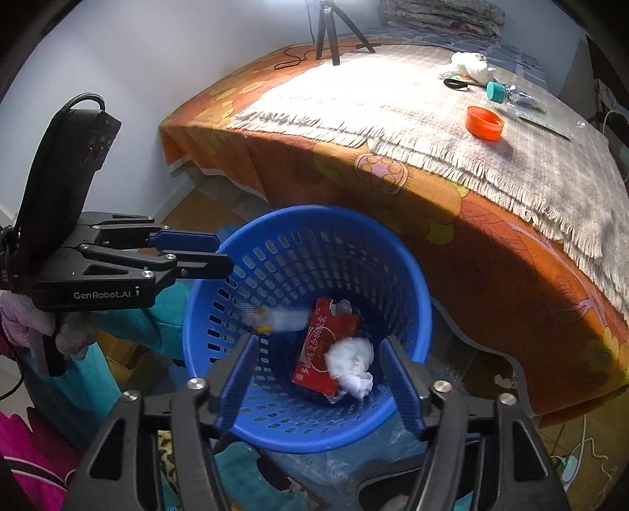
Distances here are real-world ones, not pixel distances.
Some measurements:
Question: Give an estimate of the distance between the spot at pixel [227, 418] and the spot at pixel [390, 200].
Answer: 21.3 centimetres.

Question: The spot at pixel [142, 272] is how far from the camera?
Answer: 10.3 centimetres.

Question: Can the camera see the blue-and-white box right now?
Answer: No.

